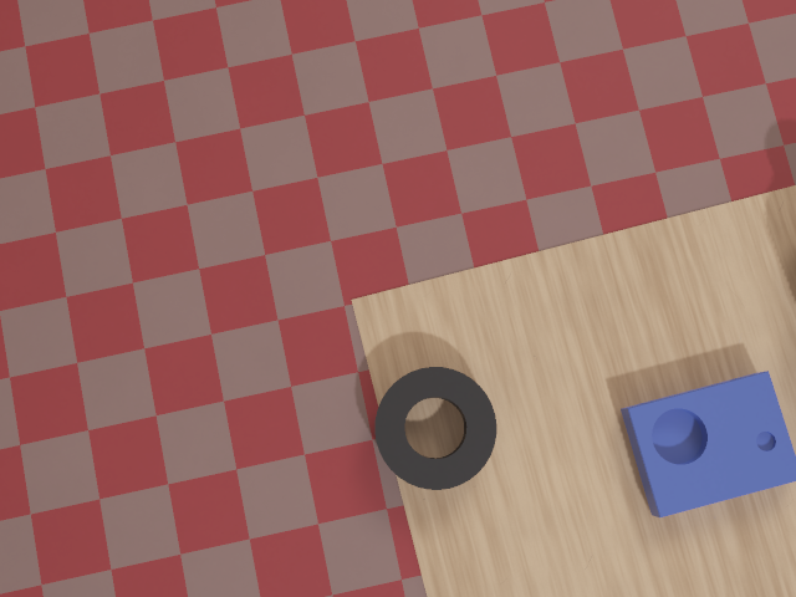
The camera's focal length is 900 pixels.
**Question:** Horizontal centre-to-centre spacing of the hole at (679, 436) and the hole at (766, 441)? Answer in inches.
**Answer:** ~1.8 in.

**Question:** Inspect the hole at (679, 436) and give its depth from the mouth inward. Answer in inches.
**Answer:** ~0.3 in.

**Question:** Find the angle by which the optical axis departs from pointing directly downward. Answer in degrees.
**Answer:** ~8 deg.

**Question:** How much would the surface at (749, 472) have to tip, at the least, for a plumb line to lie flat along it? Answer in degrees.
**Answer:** ~90 deg.

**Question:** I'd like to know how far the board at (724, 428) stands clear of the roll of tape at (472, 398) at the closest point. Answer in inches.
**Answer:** ~2.7 in.

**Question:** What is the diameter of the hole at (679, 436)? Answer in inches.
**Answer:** ~1.1 in.

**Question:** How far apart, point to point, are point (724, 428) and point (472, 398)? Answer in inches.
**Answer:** ~5.2 in.

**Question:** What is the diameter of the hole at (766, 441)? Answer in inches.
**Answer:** ~0.4 in.

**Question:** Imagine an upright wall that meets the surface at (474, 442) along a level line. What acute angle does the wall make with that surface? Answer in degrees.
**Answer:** ~90 deg.

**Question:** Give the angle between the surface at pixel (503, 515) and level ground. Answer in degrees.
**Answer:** ~0 deg.

